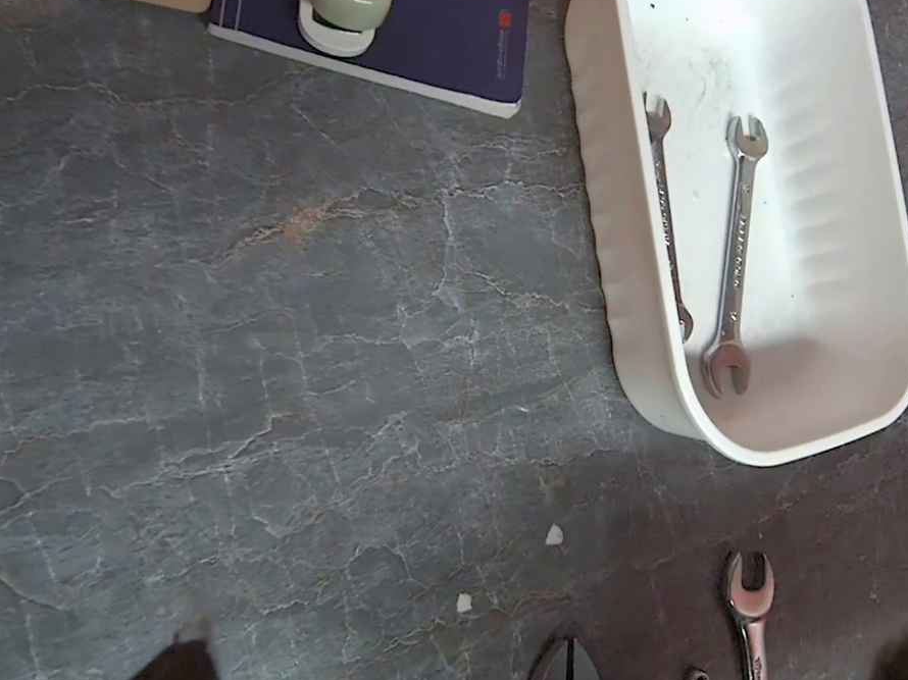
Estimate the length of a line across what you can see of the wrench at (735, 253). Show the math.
Actual span ≈ 15.0 cm
Opposite edges: (724, 393), (746, 117)
Span in pixels = sqrt((746 - 724)^2 + (393 - 117)^2) = 277 px
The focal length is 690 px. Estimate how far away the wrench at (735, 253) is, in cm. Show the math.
Depth = focal length * actual span / span in pixels = 690 * 15.0 / 277 = 37.4 cm
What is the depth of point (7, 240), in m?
0.230
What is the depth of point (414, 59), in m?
0.298
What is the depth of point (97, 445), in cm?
23.5
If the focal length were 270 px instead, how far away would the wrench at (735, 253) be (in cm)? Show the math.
Depth = focal length * actual span / span in pixels = 270 * 15.0 / 277 = 14.6 cm
